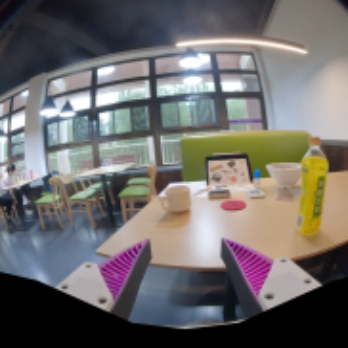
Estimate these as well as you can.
Give me the range from the camera to the round pale wooden table at (259, 232). Measure in m. Reply in plain English. The round pale wooden table at (259, 232) has a depth from the camera of 0.35 metres.
Roughly how much farther back than the flat red coaster at (232, 205) is point (171, 132)? Measure in m. Reply in plain English. The depth offset of point (171, 132) relative to the flat red coaster at (232, 205) is 2.71 metres.
Point (75, 257) and point (119, 224): which of them is farther from the lens? Reply in plain English. Depth comparison of point (75, 257) and point (119, 224): the farther is point (119, 224).
